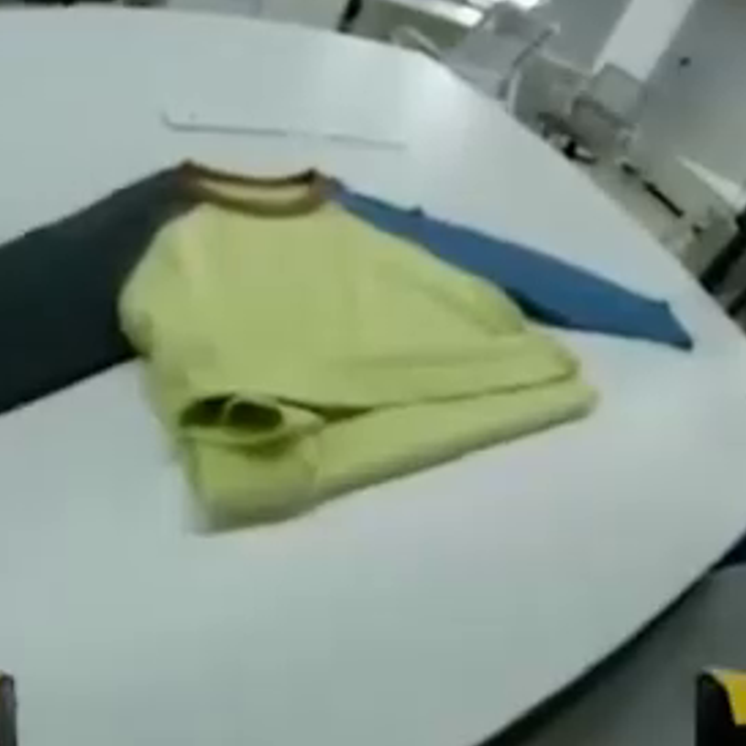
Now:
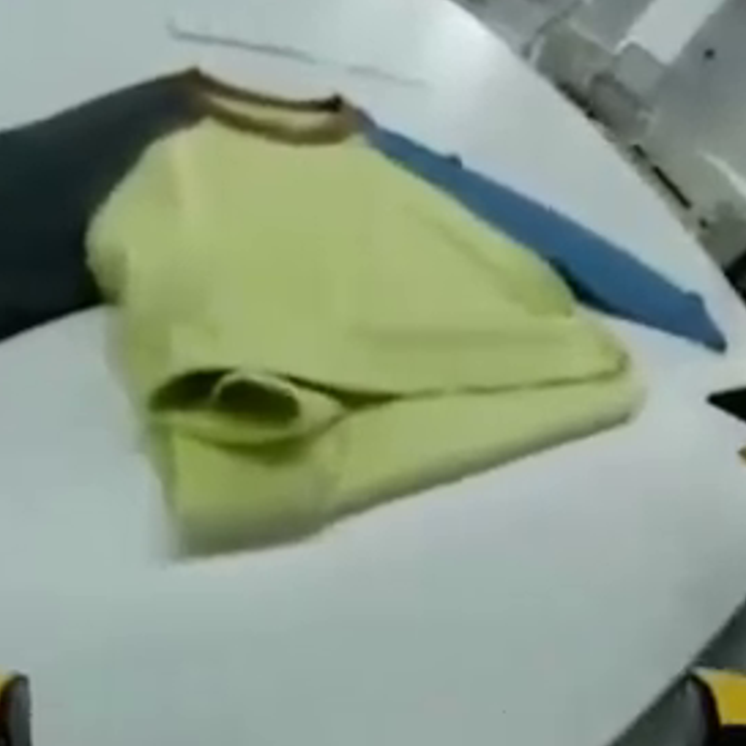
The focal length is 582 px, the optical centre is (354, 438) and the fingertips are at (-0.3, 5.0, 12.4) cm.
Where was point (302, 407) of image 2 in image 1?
[286, 418]
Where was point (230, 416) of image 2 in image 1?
[237, 428]
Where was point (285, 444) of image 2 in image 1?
[278, 442]
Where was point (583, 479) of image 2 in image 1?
[536, 464]
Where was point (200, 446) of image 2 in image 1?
[217, 450]
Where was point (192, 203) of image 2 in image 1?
[199, 274]
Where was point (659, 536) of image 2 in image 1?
[614, 509]
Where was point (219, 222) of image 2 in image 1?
[222, 287]
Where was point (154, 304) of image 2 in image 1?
[174, 353]
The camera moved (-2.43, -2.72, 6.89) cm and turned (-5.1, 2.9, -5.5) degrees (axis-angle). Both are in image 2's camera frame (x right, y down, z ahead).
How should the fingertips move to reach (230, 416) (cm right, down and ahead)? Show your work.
In image 1: (237, 428)
Lens distortion: small
With the camera's turn undone = (237, 428) rotated by (5.1, -2.9, 5.5) degrees = (209, 363)
Shift in y = 363 - 416 = -53 px
Pixels from centre = 363 - 438 = -75 px
Depth = (focal length * move down - pixels from centre * move ahead) / shift = (582 * (-2.72) - (-75) * 6.89) / (-53) = (-1583.04 - (-516.75)) / (-53) = -1066.29 / (-53) = 20.1 cm
Right of the camera = (x - centre x) * depth / focal length = (230 - 354) * 20.1 / 582 = -4.3 cm
Down from the camera = (y - centre y) * depth / focal length = (416 - 438) * 20.1 / 582 = -0.8 cm
Offset = (right, down, depth) - fingertips = (-4.3, -0.8, 20.1) - (-0.3, 5.0, 12.4) = (-4.0, -5.8, 7.7) cm
Would the fingertips close on that exact spot? no
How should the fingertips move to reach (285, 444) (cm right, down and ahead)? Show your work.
In image 1: (278, 442)
Lens distortion: small
With the camera's turn undone = (278, 442) rotated by (5.1, -2.9, 5.5) degrees = (250, 381)
Shift in y = 381 - 444 = -63 px
Pixels from centre = 381 - 438 = -57 px
Depth = (focal length * move down - pixels from centre * move ahead) / shift = (582 * (-2.72) - (-57) * 6.89) / (-63) = (-1583.04 - (-392.73)) / (-63) = -1190.31 / (-63) = 18.9 cm
Right of the camera = (x - centre x) * depth / focal length = (285 - 354) * 18.9 / 582 = -2.2 cm
Down from the camera = (y - centre y) * depth / focal length = (444 - 438) * 18.9 / 582 = 0.2 cm
Offset = (right, down, depth) - fingertips = (-2.2, 0.2, 18.9) - (-0.3, 5.0, 12.4) = (-1.9, -4.8, 6.5) cm
Would the fingertips close on that exact spot? no
